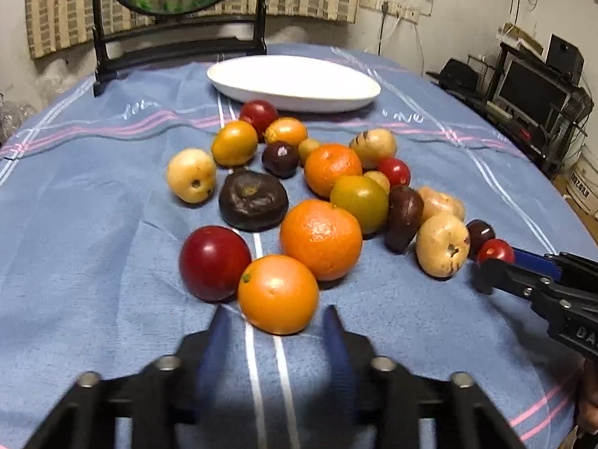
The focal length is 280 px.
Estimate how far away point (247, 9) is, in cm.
80.7
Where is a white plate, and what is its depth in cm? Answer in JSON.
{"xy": [295, 83], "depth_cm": 39.2}
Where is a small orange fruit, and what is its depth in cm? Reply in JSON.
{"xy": [332, 160], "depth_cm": 19.4}
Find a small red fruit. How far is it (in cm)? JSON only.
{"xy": [216, 257], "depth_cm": 12.8}
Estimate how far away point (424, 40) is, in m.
0.980
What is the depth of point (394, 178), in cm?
20.7
